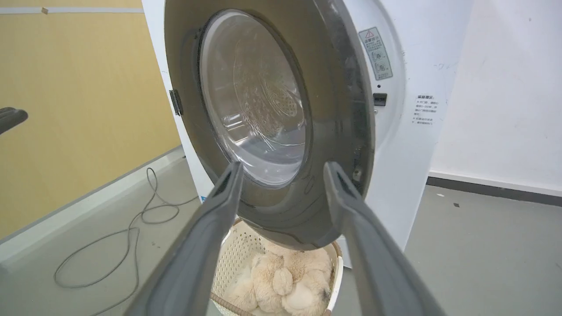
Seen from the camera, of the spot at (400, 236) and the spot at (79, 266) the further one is the spot at (79, 266).
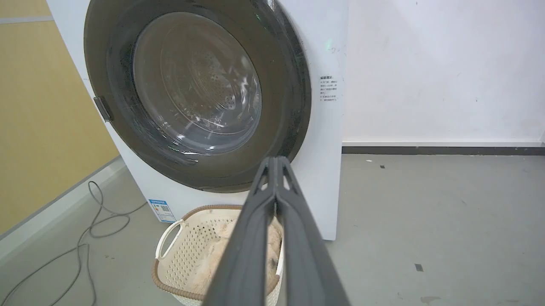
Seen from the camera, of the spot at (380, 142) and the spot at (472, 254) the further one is the spot at (380, 142).
